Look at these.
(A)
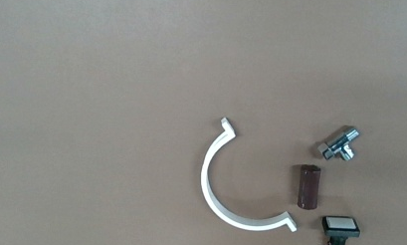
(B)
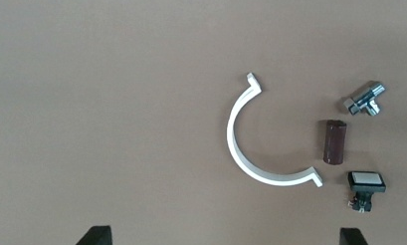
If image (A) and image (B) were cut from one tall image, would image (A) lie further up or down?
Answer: up
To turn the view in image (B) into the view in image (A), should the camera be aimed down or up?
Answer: up
